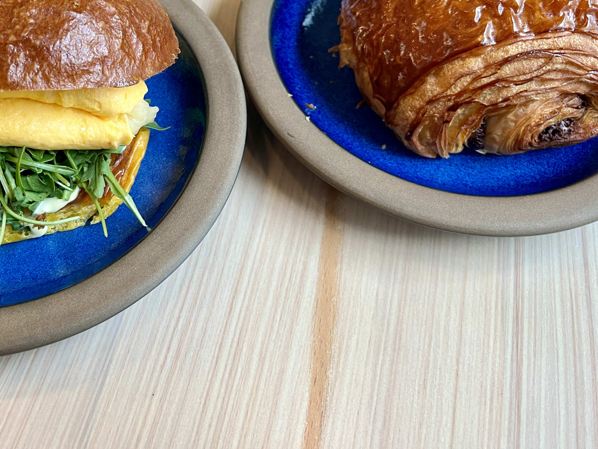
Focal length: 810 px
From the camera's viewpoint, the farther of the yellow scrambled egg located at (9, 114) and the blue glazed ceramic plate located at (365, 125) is the blue glazed ceramic plate.
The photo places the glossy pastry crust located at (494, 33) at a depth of 34 cm.
